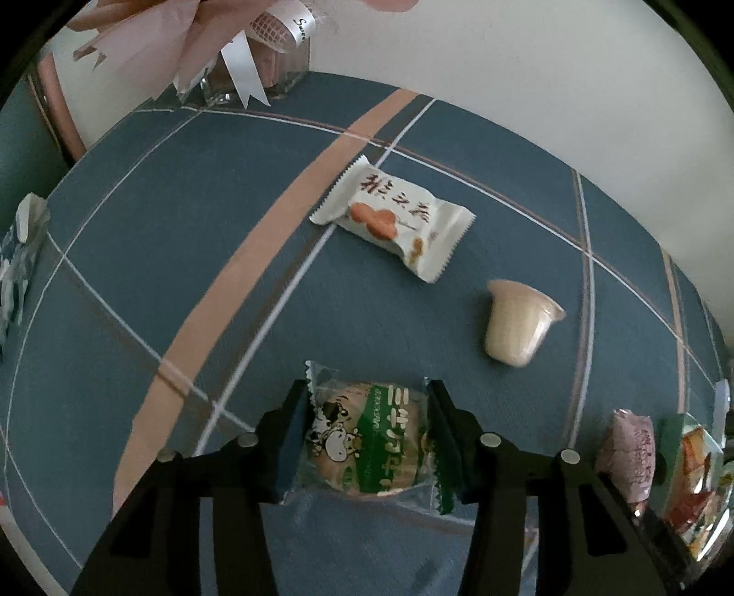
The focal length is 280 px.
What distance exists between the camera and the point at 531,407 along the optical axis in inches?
5.43

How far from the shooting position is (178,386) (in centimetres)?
12.3

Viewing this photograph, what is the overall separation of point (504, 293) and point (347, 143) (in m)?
0.17

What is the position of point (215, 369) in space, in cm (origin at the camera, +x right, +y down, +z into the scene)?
(-7.8, 2.9, 13.0)

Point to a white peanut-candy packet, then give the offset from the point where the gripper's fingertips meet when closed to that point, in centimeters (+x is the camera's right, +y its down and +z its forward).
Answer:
[394, 216], offset (1.7, -9.1, 2.4)

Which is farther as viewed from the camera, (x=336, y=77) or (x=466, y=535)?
(x=336, y=77)

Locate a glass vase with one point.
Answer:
[257, 59]

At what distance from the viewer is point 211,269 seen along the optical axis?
0.15 metres

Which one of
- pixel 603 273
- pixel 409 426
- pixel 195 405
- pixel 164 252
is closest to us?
pixel 409 426

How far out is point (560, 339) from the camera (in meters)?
0.16

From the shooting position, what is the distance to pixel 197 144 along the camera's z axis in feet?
0.65

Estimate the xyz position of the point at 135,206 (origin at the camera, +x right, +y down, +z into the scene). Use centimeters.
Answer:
(-19.4, -9.2, 16.5)

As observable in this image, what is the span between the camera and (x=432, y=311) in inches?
6.07

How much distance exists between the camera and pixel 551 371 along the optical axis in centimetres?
14.7

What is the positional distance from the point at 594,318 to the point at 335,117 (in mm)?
288

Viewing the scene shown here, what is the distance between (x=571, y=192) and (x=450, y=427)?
0.30m

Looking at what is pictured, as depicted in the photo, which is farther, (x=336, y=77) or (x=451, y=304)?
(x=336, y=77)

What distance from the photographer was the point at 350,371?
138mm

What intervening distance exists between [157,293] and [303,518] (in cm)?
15.4
